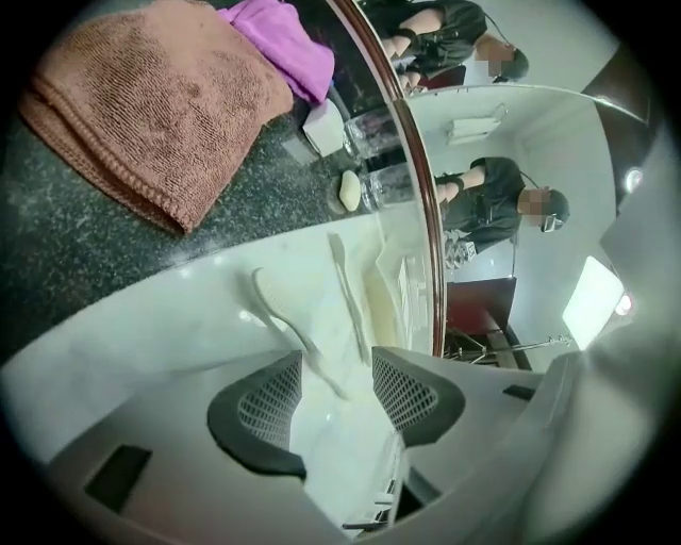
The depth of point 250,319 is 8cm.
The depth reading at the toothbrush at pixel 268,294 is 9cm.
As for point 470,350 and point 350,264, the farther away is point 470,350.
